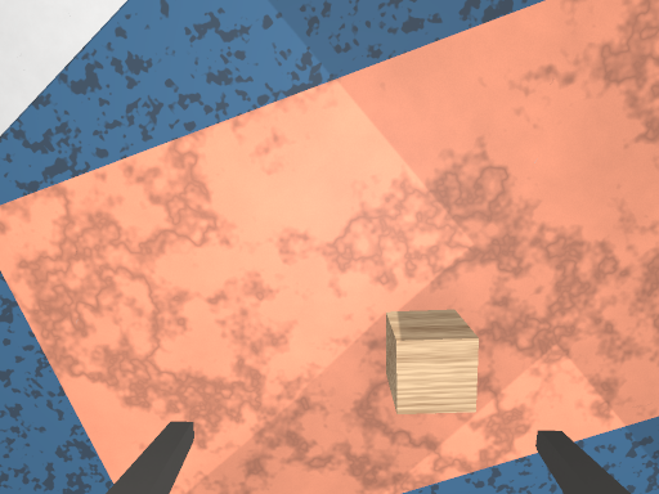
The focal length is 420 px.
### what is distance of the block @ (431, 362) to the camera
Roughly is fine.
~23 centimetres

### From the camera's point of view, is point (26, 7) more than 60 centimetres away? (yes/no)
yes

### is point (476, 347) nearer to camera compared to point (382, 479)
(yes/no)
yes

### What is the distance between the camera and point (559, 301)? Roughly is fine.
~27 centimetres

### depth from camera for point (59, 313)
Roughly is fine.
~27 centimetres

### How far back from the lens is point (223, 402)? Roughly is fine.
~28 centimetres

